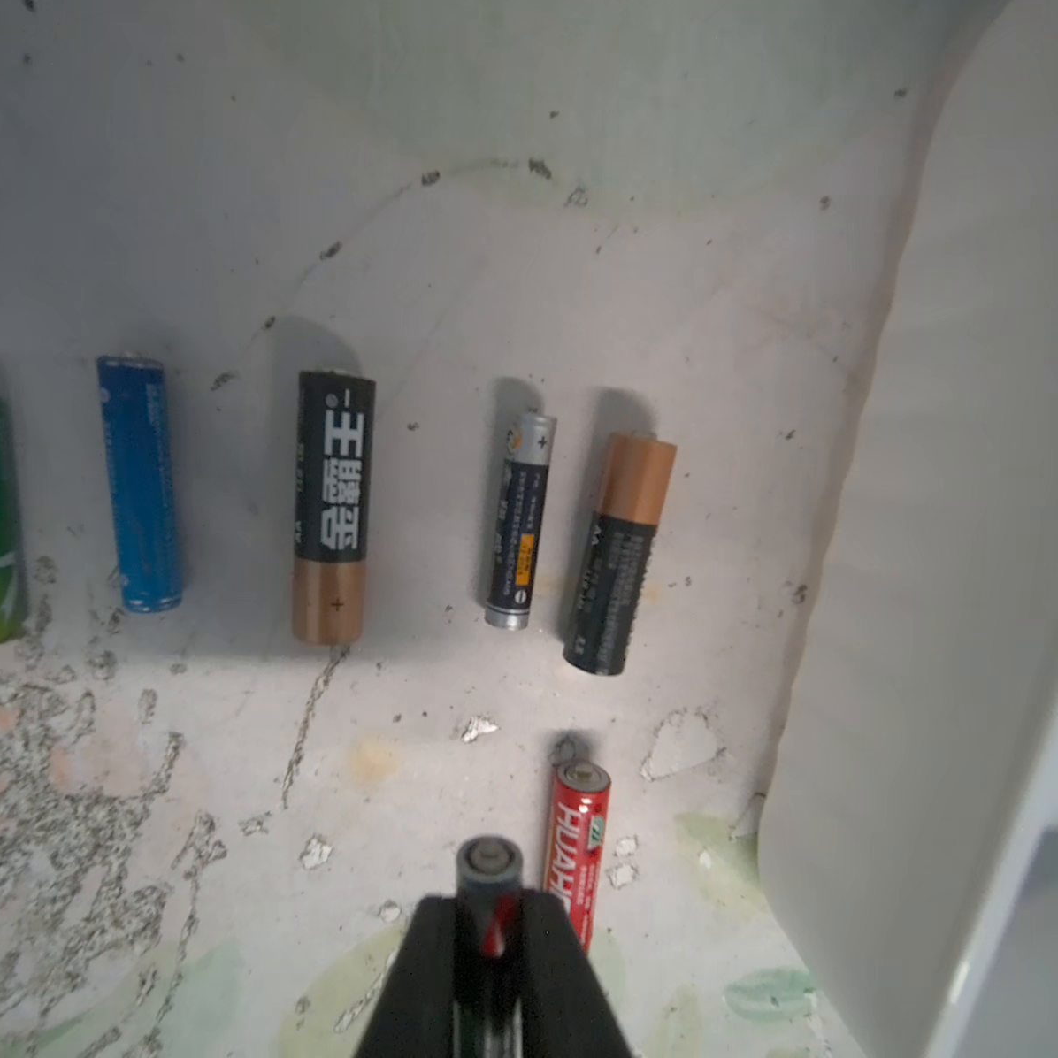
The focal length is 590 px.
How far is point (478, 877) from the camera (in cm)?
8.5
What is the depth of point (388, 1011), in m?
0.068
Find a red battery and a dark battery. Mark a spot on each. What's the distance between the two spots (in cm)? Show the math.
Red battery: at (579, 779), depth ≈ 14.2 cm
Dark battery: at (338, 400), depth ≈ 10.8 cm
Gap across the image ≈ 9.1 cm
Depth gap = 14.2 − 10.8 = 3.4 cm
Distance = √(gap across the image² + depth gap²) = √(9.1² + 3.4²) = 9.7 cm
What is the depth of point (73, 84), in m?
0.100
